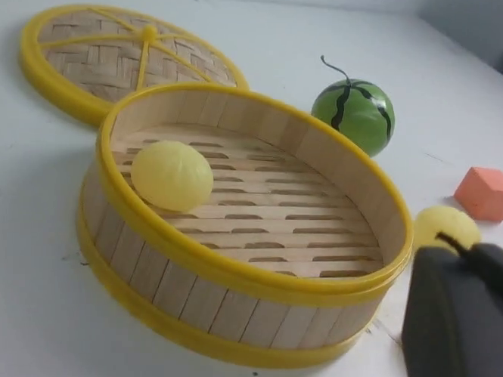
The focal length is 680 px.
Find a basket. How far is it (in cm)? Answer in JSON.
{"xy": [253, 276], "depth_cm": 36.5}
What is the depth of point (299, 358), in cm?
40.5
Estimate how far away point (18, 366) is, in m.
0.351
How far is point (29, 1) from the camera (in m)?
0.739
